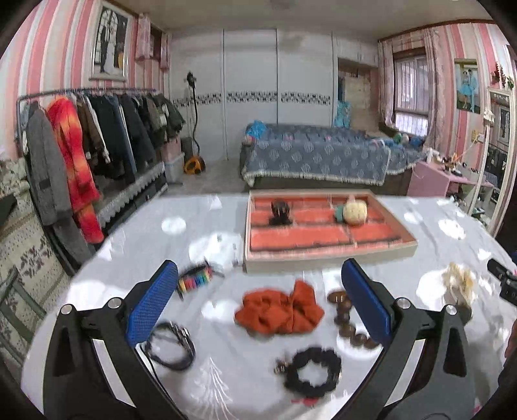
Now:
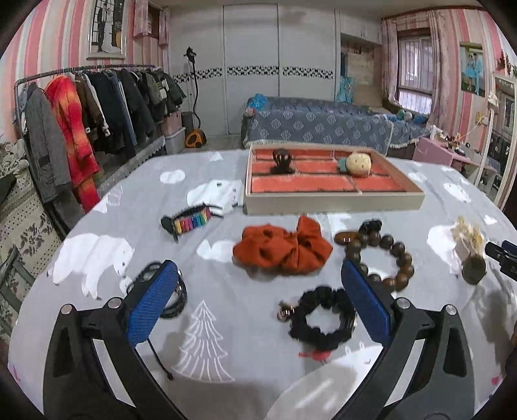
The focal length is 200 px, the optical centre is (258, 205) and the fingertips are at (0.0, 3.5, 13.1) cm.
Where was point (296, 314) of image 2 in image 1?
[290, 370]
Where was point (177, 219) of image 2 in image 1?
[181, 278]
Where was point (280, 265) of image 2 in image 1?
[277, 329]
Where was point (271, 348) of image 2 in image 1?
[269, 396]
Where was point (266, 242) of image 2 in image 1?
[265, 311]
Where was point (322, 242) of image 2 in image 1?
[315, 309]
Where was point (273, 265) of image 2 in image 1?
[271, 330]
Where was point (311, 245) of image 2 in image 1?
[305, 312]
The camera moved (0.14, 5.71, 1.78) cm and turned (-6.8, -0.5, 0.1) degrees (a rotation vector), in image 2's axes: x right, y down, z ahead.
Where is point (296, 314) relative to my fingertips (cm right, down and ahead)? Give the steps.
Match in image 1: (290, 370)
Lens distortion: too large to triangulate
Depth by eye ≈ 15.5 cm
Right of the camera ≈ 3.4 cm
Down from the camera ≈ 9.6 cm
From the fingertips = (right, down, depth) - fingertips = (3.4, 9.6, 15.5) - (0.0, 3.5, 13.1) = (3.4, 6.1, 2.4) cm
Between the fingers? no
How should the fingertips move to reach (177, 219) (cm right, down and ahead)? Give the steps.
Match in image 1: (181, 278)
Lens distortion: too large to triangulate
Depth by eye ≈ 26.0 cm
Right of the camera ≈ -11.1 cm
Down from the camera ≈ 1.8 cm
From the fingertips = (right, down, depth) - fingertips = (-11.1, 1.8, 26.0) - (0.0, 3.5, 13.1) = (-11.1, -1.7, 12.9) cm
Between the fingers? no
